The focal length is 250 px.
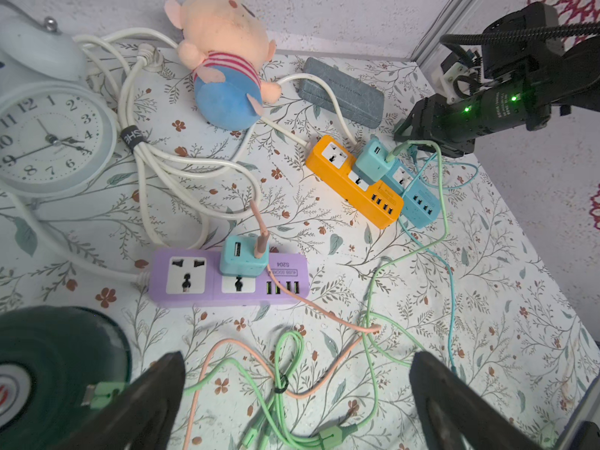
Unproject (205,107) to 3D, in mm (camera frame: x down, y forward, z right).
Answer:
(-131, 302, -113)

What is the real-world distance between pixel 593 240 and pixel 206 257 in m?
0.71

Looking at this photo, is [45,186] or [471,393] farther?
[45,186]

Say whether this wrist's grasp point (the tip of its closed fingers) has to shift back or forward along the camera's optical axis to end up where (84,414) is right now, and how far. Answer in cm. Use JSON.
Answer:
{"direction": "forward", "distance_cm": 3.7}

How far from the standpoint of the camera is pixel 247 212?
0.31m

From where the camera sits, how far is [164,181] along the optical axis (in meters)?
0.27

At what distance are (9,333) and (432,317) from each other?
0.41 metres

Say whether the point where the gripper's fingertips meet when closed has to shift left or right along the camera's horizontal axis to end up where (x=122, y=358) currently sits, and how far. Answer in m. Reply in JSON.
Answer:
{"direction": "left", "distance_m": 0.120}

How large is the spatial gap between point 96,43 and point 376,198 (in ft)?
1.27

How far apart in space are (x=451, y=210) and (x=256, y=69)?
0.40m

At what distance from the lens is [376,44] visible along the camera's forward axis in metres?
0.59

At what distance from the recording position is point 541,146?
53.0cm

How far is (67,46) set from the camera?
0.20m

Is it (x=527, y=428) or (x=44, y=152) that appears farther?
(x=527, y=428)

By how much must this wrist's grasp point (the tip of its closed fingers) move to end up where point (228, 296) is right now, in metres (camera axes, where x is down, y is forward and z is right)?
(0.015, 0.150, -0.071)

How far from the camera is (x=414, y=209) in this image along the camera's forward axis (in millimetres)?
392

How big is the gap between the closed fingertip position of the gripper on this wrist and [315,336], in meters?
0.21

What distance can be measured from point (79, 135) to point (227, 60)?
0.559ft

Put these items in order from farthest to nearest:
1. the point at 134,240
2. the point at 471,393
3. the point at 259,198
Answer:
the point at 259,198, the point at 134,240, the point at 471,393

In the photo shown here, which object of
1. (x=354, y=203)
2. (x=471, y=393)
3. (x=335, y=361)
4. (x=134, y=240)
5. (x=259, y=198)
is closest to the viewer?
(x=471, y=393)

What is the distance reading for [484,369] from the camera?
35.4cm

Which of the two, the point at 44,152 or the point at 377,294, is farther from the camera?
the point at 377,294

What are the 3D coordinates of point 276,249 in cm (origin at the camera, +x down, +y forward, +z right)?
(2.9, 31.3, -2.9)

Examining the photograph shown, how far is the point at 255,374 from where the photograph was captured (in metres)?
0.26

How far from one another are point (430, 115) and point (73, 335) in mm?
469

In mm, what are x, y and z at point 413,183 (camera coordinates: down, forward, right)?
(-61, 397, 180)

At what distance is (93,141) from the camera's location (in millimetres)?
237
